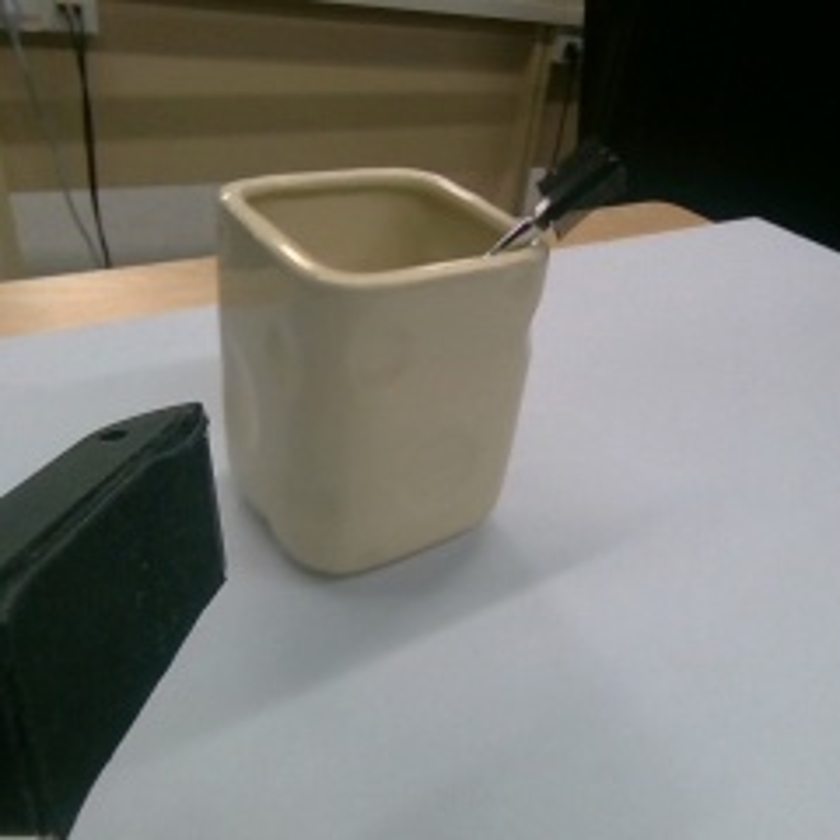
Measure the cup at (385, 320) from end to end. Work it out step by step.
True span ≈ 13.3 cm
Edges: (385, 169), (385, 565)
Span in the image = 565 - 169 = 396 px
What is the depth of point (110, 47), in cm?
132.3
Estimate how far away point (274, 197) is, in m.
0.237
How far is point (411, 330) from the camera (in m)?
0.200
